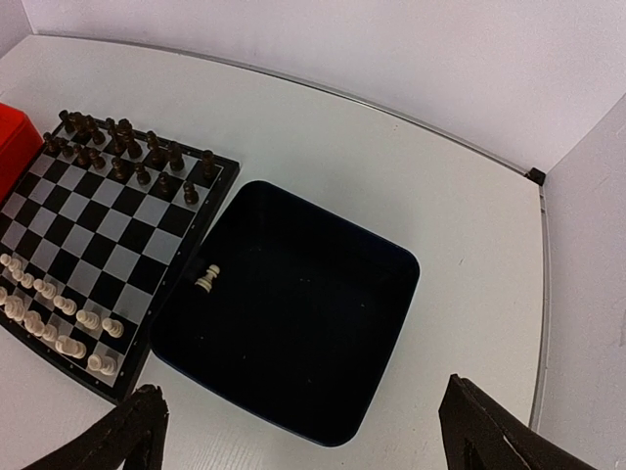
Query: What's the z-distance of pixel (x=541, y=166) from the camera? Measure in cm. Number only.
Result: 47.1
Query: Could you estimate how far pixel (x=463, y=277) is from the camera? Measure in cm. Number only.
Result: 36.0
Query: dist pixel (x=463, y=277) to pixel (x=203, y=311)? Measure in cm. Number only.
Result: 28.6
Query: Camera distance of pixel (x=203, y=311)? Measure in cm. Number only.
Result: 30.6
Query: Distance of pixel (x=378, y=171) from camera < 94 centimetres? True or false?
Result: true
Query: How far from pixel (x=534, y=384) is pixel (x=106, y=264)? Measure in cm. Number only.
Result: 49.3
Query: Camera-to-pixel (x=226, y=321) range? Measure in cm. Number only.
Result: 30.5
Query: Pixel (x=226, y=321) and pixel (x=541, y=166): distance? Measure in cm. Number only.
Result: 54.3
